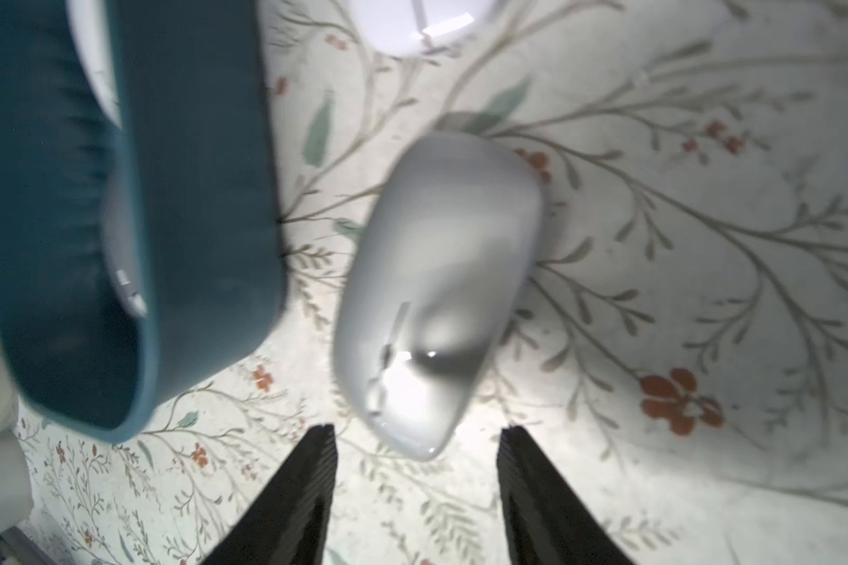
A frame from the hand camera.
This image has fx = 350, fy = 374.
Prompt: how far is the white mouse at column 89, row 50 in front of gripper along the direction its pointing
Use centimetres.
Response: It's 13.4 centimetres.

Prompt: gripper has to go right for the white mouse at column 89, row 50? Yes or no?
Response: no

